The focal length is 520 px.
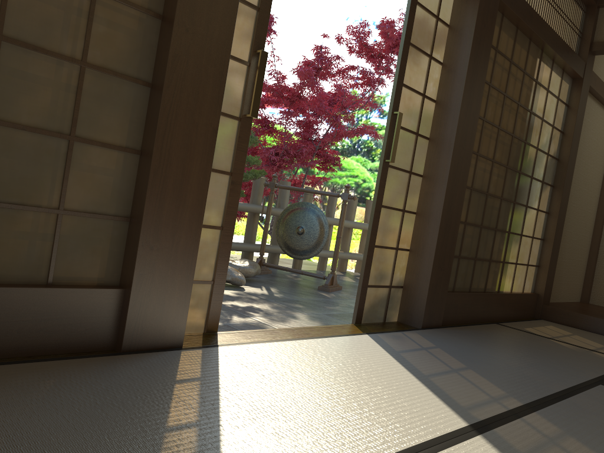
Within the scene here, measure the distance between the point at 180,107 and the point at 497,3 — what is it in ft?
8.32

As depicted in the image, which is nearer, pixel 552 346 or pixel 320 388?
pixel 320 388

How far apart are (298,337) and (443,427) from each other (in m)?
1.03

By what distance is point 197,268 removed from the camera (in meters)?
2.32

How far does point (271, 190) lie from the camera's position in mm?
5431

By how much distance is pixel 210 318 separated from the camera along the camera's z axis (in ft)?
7.85

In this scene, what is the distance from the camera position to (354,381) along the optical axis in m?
1.99

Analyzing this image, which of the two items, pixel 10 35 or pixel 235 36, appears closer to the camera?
pixel 10 35

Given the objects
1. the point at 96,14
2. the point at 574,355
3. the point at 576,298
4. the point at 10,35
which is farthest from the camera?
the point at 576,298

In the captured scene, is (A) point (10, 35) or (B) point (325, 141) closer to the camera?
(A) point (10, 35)

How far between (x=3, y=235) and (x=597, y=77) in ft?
17.2

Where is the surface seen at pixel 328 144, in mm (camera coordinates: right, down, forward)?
(360, -1130, 7184)

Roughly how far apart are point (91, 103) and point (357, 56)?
655cm

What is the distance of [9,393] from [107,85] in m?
1.03

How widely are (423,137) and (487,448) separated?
224 cm

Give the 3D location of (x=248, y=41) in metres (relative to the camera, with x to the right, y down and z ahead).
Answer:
(-0.24, -0.83, 2.34)

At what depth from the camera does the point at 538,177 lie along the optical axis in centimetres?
456

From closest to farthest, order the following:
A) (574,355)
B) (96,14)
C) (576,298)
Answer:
(96,14)
(574,355)
(576,298)

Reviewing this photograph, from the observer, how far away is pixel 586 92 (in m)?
4.83

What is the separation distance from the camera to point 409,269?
136 inches

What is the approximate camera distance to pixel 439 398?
6.47 ft

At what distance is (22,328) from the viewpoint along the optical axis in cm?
168

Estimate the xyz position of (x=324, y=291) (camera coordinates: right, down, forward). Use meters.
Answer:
(0.22, 0.62, 4.97)
